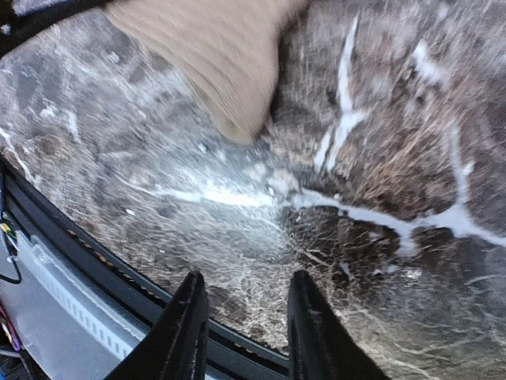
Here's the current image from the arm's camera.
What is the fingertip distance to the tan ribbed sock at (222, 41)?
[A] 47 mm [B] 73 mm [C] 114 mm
C
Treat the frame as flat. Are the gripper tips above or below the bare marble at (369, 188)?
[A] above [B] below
B
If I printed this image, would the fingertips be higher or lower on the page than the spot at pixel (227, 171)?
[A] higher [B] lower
B
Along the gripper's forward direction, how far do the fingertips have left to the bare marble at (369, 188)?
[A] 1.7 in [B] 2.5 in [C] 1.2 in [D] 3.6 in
A
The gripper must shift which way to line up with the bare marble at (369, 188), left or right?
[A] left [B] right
B
